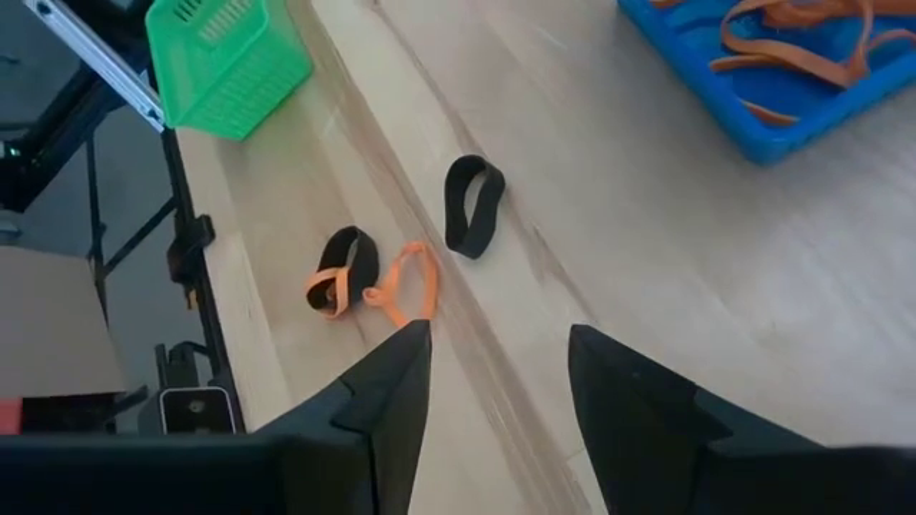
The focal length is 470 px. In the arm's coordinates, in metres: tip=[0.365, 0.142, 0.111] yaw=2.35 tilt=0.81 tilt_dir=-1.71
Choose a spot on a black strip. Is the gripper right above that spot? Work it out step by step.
Black strip: at (465, 238)
Going straight down, the gripper lands at: (625, 360)
Gap right in the image: about -0.070 m
Gap up in the image: about 0.062 m
Image right, in the arm's axes = (cos(yaw), sin(yaw)) = (cos(2.35), sin(2.35)) = (-0.703, 0.711)
Image up, in the arm's axes = (-sin(yaw), cos(yaw)) = (-0.711, -0.703)
Move = gap right * image right + gap up * image up = -0.070 * (-0.703, 0.711) + 0.062 * (-0.711, -0.703) = (0.005, -0.093) m
Target = tip + move = (0.365, 0.142) + (0.005, -0.093) = (0.370, 0.049) m
Distance to move = sqrt(0.005^2 + (-0.093)^2) = 0.093 m
Lined up (within 0.02 m)? 0.093 >= 0.02, so no
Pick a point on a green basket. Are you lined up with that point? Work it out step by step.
Green basket: at (226, 77)
Going straight down, the gripper lands at: (625, 360)
Gap right in the image: about -0.240 m
Gap up in the image: about 0.196 m
Image right, in the arm's axes = (cos(yaw), sin(yaw)) = (cos(2.35), sin(2.35)) = (-0.703, 0.711)
Image up, in the arm's axes = (-sin(yaw), cos(yaw)) = (-0.711, -0.703)
Move = gap right * image right + gap up * image up = -0.240 * (-0.703, 0.711) + 0.196 * (-0.711, -0.703) = (0.029, -0.308) m
Target = tip + move = (0.365, 0.142) + (0.029, -0.308) = (0.394, -0.166) m
Distance to move = sqrt(0.029^2 + (-0.308)^2) = 0.309 m
Lined up (within 0.02 m)? 0.309 >= 0.02, so no
